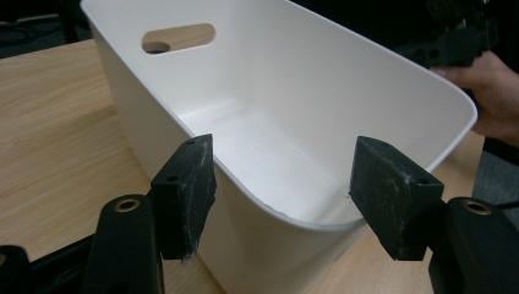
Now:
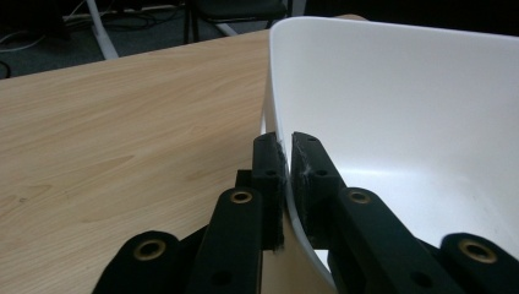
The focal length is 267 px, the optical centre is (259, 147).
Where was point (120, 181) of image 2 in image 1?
out of view
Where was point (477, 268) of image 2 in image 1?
on the gripper
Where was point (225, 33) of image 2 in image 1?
hidden
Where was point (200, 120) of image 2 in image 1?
[25, 133]
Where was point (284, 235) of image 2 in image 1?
on the gripper
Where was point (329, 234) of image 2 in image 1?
on the gripper
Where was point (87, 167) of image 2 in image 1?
out of view
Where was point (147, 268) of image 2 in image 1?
on the gripper
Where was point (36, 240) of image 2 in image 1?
out of view
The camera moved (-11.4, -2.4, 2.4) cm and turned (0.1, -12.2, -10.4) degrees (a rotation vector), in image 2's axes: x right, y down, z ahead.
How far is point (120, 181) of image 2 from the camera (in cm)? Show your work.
In image 1: out of view, so can't triangulate
Estimated depth ≈ 24.7 cm
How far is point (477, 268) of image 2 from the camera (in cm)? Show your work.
In image 1: it moves with the camera, so can't triangulate
Estimated depth ≈ 5.1 cm
